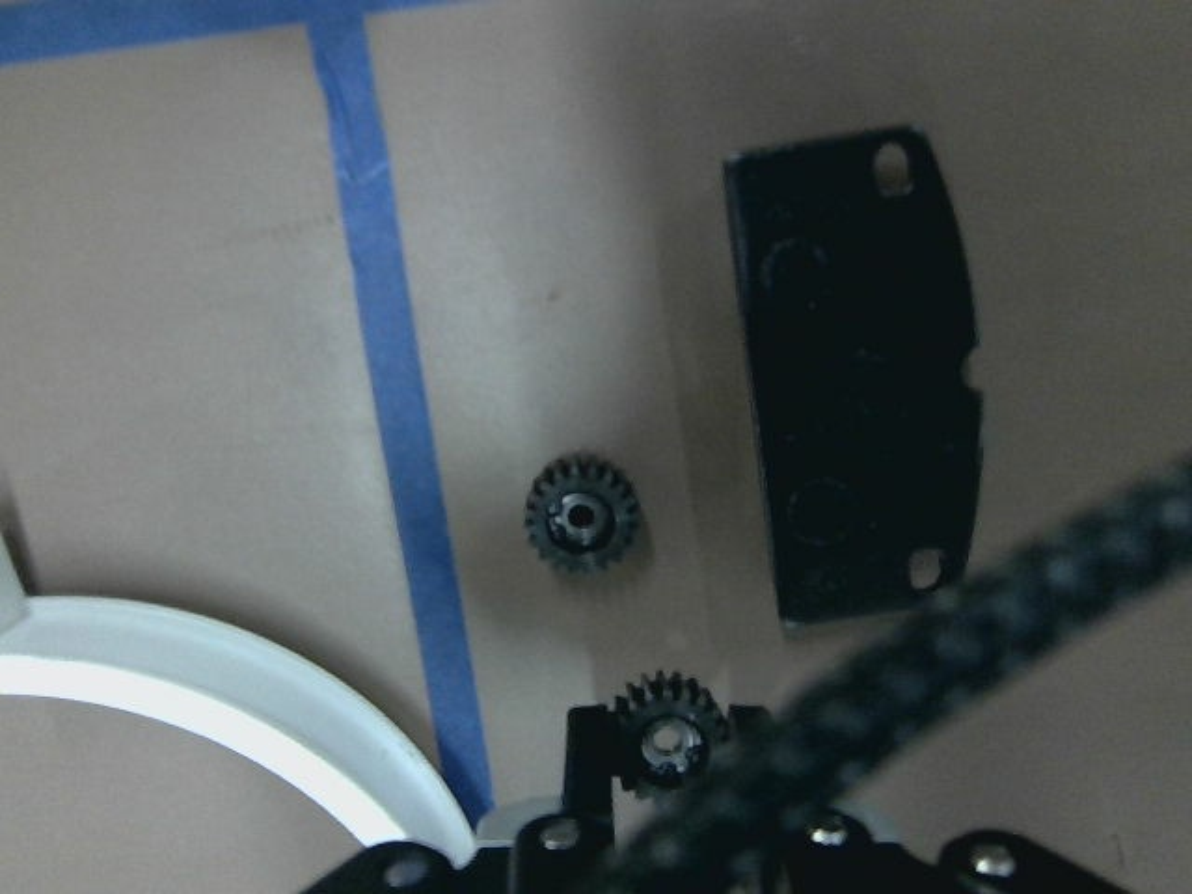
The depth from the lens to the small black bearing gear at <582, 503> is 16 cm.
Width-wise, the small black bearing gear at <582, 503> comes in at 2 cm.
